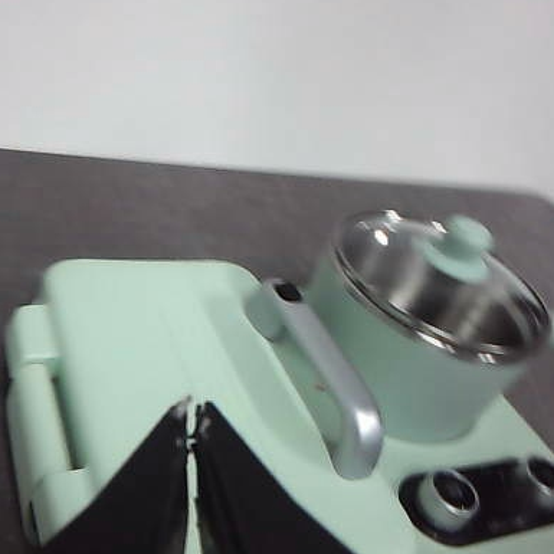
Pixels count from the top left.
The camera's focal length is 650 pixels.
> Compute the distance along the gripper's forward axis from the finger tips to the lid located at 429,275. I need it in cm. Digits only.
33.2
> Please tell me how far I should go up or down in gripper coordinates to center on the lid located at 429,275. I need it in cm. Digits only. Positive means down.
9.8
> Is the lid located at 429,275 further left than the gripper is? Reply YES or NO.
NO
